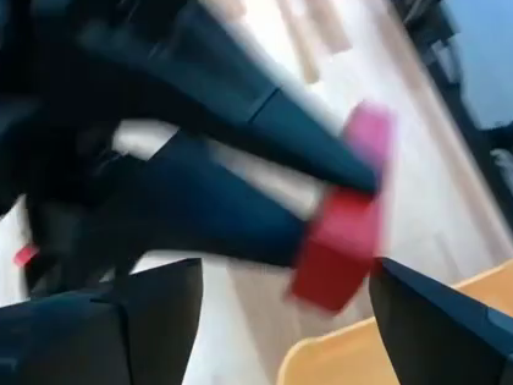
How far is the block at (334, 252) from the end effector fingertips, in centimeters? 2.4
